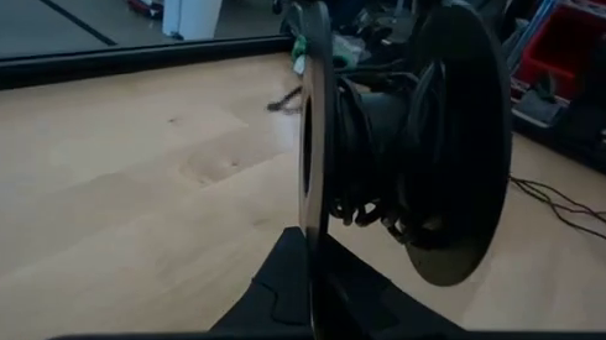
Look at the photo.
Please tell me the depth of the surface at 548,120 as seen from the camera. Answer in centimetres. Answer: Along the camera's viewing axis, the surface at 548,120 is 54.3 centimetres out.
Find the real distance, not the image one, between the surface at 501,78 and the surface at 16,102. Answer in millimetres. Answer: Straight-line distance, the surface at 501,78 to the surface at 16,102: 316 millimetres.
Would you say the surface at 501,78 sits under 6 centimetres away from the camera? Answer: no
